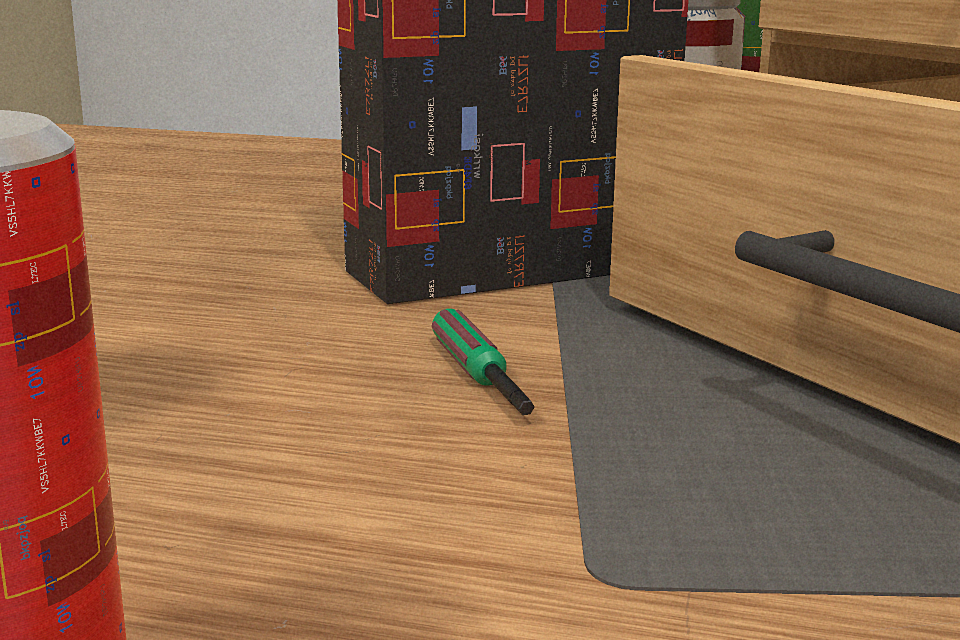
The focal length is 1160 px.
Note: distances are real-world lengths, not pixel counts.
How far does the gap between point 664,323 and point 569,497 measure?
176 millimetres

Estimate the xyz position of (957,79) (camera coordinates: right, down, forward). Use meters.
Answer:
(0.252, -0.127, 0.614)

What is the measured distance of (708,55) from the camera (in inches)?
24.99

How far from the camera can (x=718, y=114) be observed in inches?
18.08

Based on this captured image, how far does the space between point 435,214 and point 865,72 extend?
23.6cm

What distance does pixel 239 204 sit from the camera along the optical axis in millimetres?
744

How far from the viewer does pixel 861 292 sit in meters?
0.368

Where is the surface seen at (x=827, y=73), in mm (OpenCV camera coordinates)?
(173, -123, 579)

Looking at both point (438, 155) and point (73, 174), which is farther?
point (438, 155)

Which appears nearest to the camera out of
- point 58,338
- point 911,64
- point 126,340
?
point 58,338

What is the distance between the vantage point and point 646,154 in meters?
0.500

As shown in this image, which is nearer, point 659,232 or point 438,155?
point 659,232

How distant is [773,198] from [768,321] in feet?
0.159

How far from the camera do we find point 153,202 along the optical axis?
74.7 centimetres

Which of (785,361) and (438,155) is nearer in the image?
(785,361)

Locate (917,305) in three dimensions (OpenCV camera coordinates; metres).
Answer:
(0.132, -0.004, 0.350)

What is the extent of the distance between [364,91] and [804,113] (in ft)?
0.682

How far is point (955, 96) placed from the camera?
0.617 meters

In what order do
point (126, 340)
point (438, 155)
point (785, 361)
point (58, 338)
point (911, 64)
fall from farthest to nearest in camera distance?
point (911, 64) > point (438, 155) > point (126, 340) > point (785, 361) > point (58, 338)

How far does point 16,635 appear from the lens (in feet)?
0.746

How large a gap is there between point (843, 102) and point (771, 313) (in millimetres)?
88

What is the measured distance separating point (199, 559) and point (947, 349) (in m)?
0.248

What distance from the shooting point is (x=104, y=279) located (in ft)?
1.921
